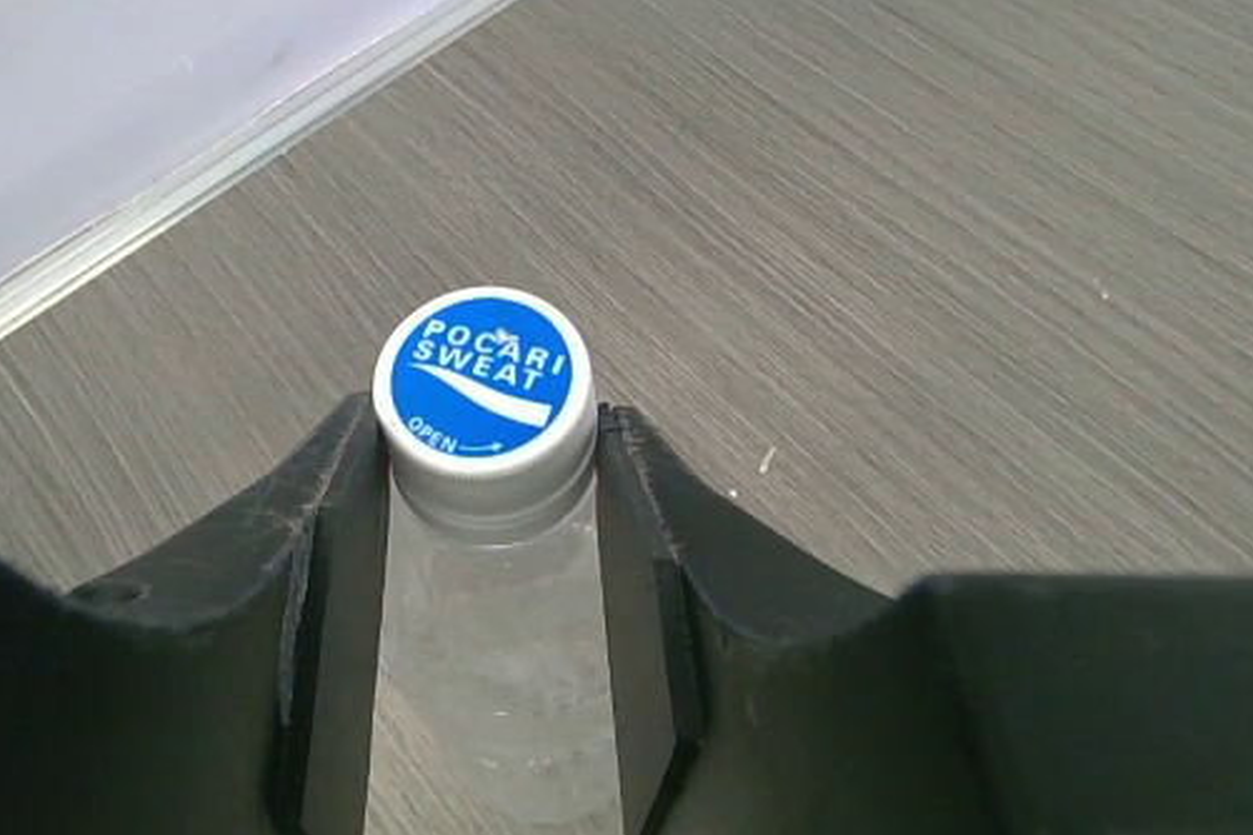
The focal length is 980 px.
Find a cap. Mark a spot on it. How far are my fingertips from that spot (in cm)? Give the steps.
Where the fingertips would meet: pixel (497, 432), depth ≈ 14.9 cm
Cap: pixel (481, 376), depth ≈ 12.5 cm
Forward = object depth - fingertip depth = 12.5 - 14.9 = -2.4 cm
Right of the fingertips ≈ -0.2 cm
Down from the fingertips ≈ -1.0 cm
Total distance = sqrt(forward^2 + right^2 + down^2) = sqrt((-2.4)^2 + (-0.2)^2 + (-1.0)^2) = 2.6 cm
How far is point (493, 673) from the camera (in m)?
0.17
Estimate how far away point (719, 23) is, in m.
0.45
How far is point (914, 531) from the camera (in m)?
0.32
